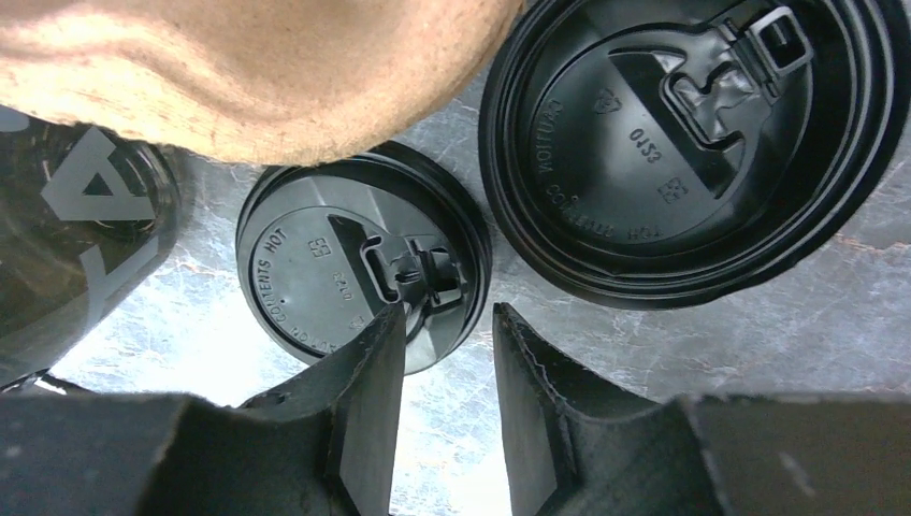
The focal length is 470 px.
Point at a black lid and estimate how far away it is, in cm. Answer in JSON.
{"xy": [362, 230], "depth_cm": 14.8}
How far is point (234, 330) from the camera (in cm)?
18.8
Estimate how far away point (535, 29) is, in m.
0.114
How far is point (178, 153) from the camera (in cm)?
15.5
